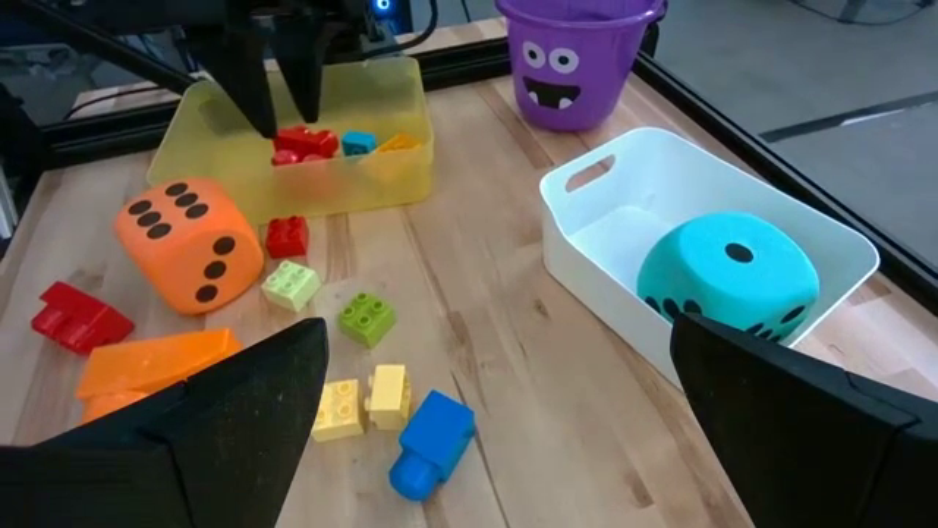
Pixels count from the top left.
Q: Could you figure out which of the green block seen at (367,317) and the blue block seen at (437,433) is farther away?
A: The green block
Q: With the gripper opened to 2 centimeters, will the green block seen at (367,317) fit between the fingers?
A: No
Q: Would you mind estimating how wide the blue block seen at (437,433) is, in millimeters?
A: 36 millimeters
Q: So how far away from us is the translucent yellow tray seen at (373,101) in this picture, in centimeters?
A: 58.4 centimeters
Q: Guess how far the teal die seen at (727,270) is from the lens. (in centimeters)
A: 28.8 centimeters
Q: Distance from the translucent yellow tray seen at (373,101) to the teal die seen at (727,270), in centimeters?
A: 45.0 centimeters
